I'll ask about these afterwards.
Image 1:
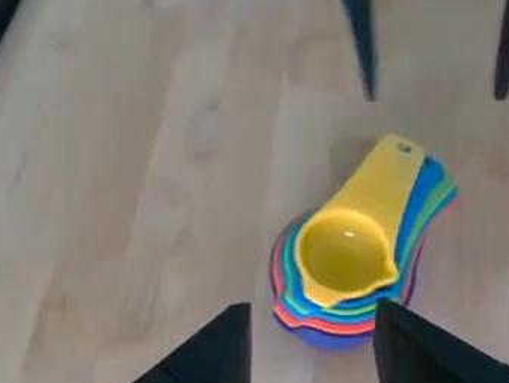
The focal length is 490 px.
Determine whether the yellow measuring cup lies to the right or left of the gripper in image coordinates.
right
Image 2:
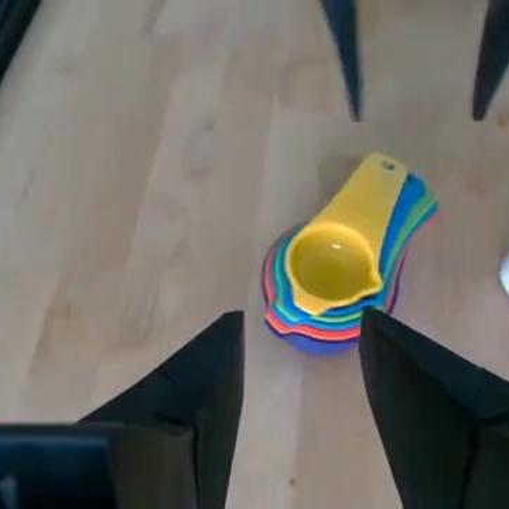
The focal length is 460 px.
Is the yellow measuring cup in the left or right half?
right
